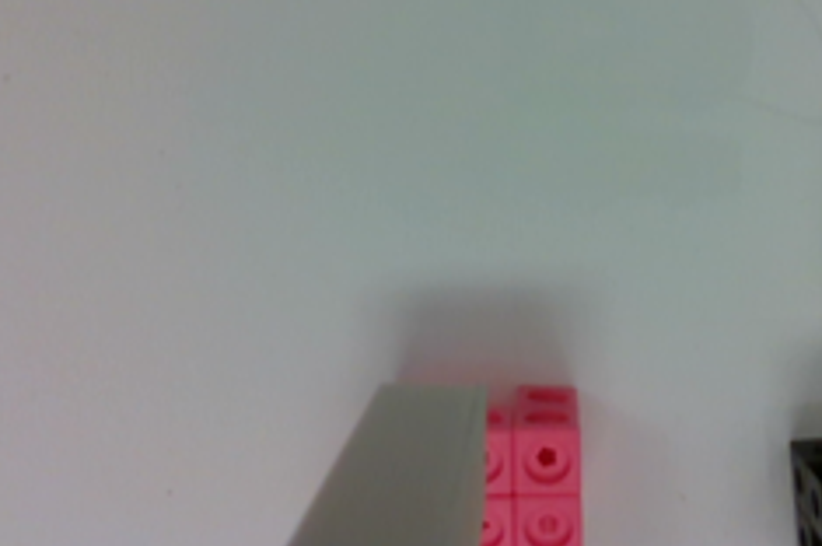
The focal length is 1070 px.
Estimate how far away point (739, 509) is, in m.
0.35
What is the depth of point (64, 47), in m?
0.34
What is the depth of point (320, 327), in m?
0.34
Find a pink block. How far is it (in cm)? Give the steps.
Pixel: (543, 421)
Edges: (515, 441), (578, 441)
Span in pixels = 578 − 515 = 63 px
True span ≈ 1.8 cm
Distance = focal length × true span ÷ span in pixels = 1070 × 1.8 ÷ 63 = 30.6 cm
